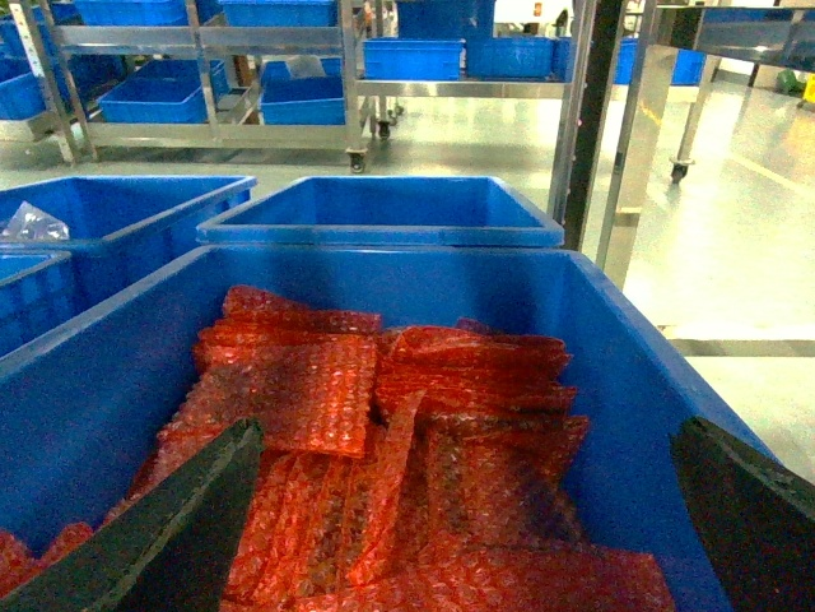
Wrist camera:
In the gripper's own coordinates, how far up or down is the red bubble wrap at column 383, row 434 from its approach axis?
Go 169 millimeters down.
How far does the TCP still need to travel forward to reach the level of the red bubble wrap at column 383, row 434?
I'd say 179 millimeters.
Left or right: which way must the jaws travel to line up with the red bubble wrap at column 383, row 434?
I'd say left.
